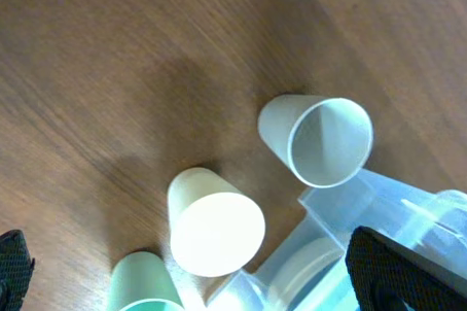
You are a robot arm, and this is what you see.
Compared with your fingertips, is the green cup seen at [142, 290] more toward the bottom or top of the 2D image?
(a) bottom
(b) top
a
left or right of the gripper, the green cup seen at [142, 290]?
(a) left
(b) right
a
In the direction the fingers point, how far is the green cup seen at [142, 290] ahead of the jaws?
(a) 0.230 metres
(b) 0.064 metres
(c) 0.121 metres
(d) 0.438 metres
c
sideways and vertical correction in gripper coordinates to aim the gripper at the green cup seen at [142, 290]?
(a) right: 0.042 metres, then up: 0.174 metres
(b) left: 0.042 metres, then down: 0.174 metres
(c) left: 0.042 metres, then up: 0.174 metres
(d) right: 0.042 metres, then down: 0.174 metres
b
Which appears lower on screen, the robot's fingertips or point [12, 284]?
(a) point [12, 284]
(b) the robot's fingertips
a
